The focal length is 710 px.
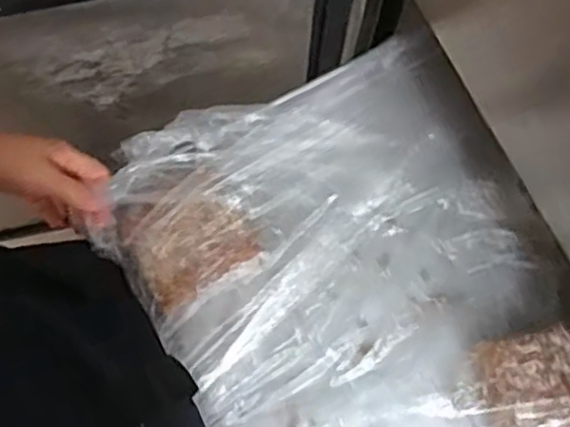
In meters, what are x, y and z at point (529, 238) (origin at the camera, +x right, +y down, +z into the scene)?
(0.195, 0.020, 0.568)

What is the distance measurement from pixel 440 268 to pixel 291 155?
149 mm

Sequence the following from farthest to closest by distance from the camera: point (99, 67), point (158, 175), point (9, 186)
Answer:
point (99, 67)
point (158, 175)
point (9, 186)

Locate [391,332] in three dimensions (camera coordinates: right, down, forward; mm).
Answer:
(84, 93, 562)

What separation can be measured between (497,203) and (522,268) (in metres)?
0.055

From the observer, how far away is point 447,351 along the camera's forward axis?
552 mm

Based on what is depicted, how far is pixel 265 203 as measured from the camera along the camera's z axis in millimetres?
553

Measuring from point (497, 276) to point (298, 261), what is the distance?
0.521ft

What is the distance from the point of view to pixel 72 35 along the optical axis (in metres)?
0.567

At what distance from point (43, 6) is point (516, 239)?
15.82 inches

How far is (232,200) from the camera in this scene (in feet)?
1.809

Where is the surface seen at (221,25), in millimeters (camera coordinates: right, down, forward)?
(-54, -159, 599)

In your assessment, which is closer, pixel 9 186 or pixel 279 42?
pixel 9 186

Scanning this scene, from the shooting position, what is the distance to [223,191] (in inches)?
21.71

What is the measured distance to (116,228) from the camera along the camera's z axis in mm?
575

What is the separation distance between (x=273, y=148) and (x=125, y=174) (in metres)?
0.118

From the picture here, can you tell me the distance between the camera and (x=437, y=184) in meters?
0.570

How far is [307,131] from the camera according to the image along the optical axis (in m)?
0.568

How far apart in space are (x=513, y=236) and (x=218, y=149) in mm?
245

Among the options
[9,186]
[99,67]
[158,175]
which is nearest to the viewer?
[9,186]

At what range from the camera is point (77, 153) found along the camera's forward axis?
56.4cm

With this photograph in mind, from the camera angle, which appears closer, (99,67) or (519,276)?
(519,276)

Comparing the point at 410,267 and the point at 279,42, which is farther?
the point at 279,42
